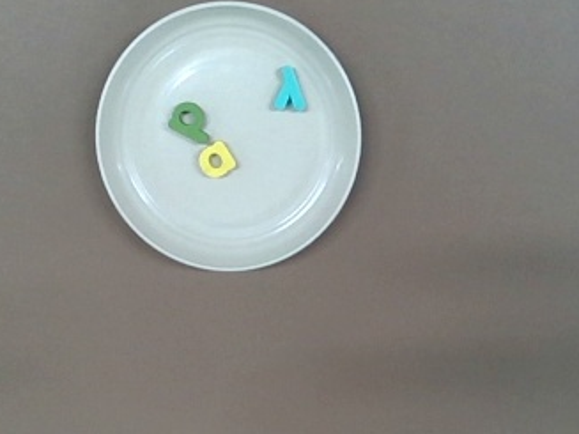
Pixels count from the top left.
The direct distance between the surface at (75,160) and the beige plate seen at (261,215) works out to fifteen centimetres.
The beige plate seen at (261,215) lies at roughly fifty-five centimetres from the camera.
From where the picture was taken, the surface at (255,31) is about fifty-two centimetres away.
The range from the camera to the surface at (98,156) is fifty-one centimetres.
